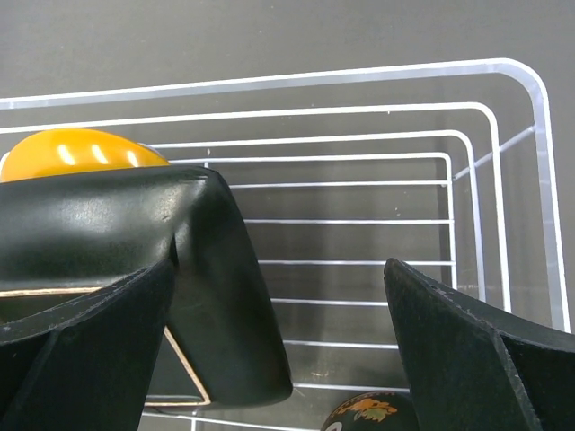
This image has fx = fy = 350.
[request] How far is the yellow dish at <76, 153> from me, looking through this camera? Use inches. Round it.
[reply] 8 in.
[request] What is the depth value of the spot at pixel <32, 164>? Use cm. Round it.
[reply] 21 cm.
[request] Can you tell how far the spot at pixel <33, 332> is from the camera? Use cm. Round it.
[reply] 7 cm.
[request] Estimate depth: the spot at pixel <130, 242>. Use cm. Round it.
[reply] 15 cm.
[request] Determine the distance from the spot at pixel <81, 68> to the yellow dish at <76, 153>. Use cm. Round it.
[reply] 26 cm.
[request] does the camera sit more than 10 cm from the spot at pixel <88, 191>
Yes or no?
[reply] Yes.
